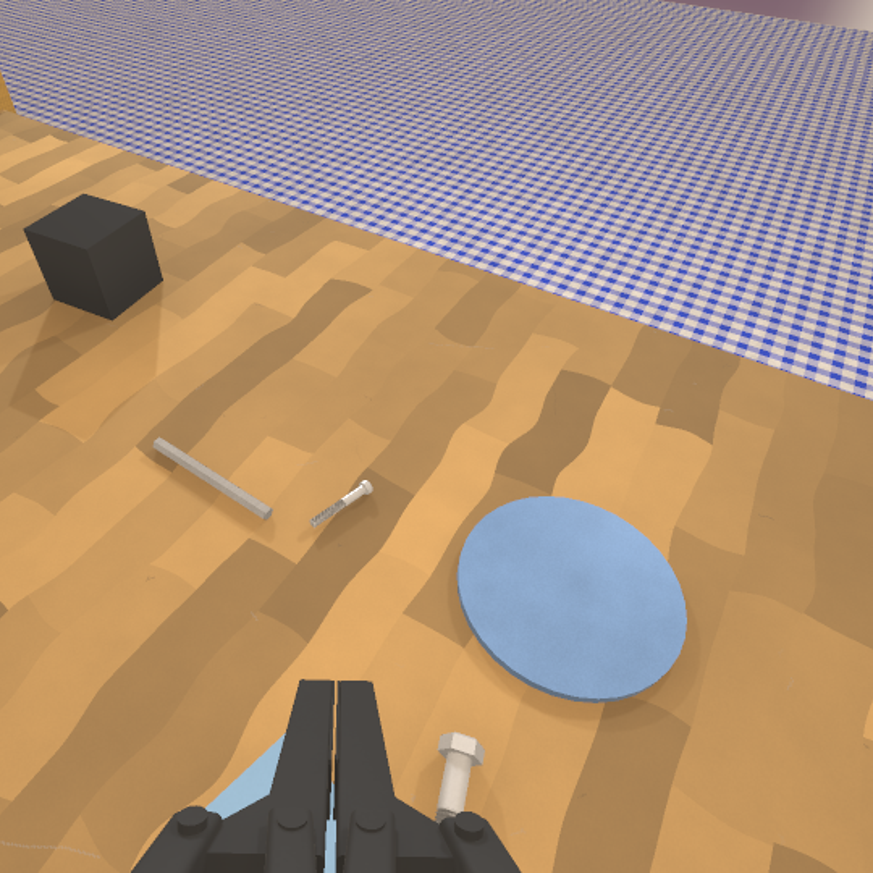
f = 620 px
Q1. How far left/right, up/down and in/out from the fingertips is the bolt at <456, 771> in millimetres? A rough figure will do.
A1. 36 right, 41 down and 38 forward

Q2. the 3d offset from hand to the cube at <96, 254> in hand frame
In millimetres, please. A rough figure will do.
A2. 130 left, 148 up and 193 forward

Q3. Should the hand be moved left or right to match up with the coaster at <571, 598>?
A3. right

